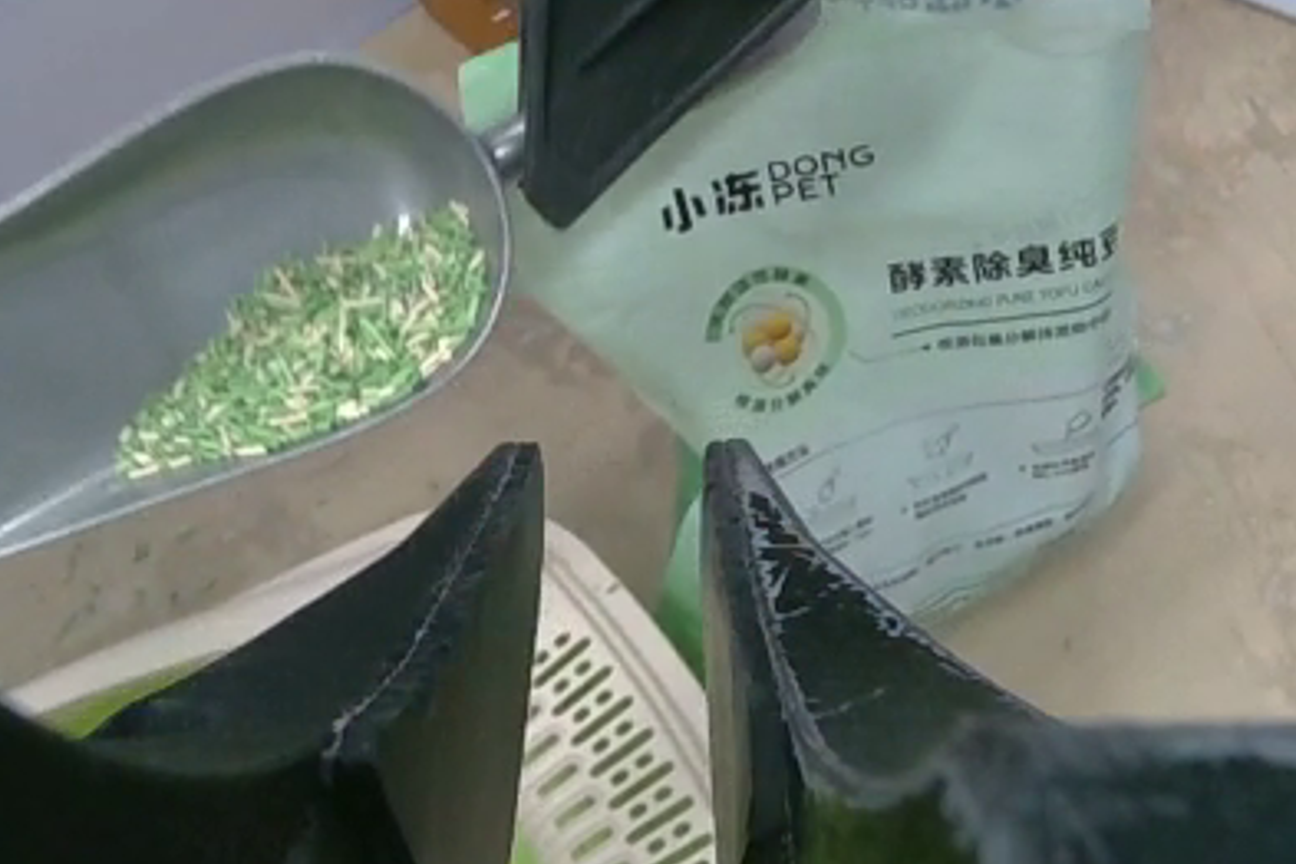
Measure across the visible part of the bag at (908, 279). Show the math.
True size ≈ 17.5 cm
Edges: (691, 444), (1138, 106)
Size in pixels = sqrt((1138 - 691)^2 + (444 - 106)^2) = 560 px
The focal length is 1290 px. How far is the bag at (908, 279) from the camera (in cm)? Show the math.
Distance = focal length * true size / size in pixels = 1290 * 17.5 / 560 = 40.3 cm
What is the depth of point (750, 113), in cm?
38.6
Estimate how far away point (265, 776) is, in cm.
5.0
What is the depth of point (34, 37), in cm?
65.2
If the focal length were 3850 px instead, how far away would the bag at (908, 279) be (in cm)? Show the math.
Distance = focal length * true size / size in pixels = 3850 * 17.5 / 560 = 120.3 cm
